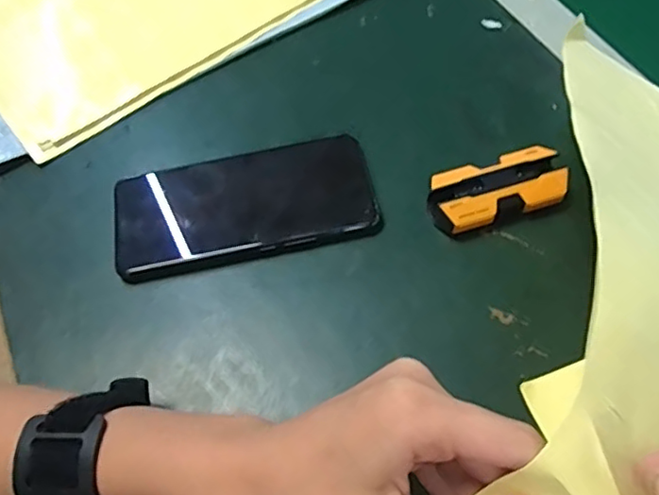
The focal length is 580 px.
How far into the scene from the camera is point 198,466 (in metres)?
0.22

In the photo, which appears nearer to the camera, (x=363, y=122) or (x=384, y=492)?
(x=384, y=492)

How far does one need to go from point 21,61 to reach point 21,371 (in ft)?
0.77

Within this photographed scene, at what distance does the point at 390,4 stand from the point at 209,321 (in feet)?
0.95

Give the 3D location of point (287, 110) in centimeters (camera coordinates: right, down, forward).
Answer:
(-2.9, -9.4, 40.0)

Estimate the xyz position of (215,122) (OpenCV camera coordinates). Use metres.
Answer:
(-0.076, -0.084, 0.390)

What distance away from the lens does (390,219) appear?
1.146 feet

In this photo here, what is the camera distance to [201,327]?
0.32m

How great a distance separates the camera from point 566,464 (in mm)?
184

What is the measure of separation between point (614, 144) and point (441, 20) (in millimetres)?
206

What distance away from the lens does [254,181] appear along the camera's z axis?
362mm

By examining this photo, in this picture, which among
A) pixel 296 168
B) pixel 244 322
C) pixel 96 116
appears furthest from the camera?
pixel 96 116

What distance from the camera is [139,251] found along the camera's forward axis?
0.34 metres

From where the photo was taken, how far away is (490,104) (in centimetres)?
39.3

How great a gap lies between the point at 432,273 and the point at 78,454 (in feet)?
0.66

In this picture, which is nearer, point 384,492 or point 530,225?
point 384,492

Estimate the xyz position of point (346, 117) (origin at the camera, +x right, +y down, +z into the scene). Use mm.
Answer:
(12, -88, 396)

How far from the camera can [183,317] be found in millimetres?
324

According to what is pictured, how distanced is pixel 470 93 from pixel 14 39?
33.3cm

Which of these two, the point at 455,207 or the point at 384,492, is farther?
the point at 455,207

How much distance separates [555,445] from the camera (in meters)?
0.18

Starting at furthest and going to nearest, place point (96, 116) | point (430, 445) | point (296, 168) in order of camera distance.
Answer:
point (96, 116) > point (296, 168) > point (430, 445)

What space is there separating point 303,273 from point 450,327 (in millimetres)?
88
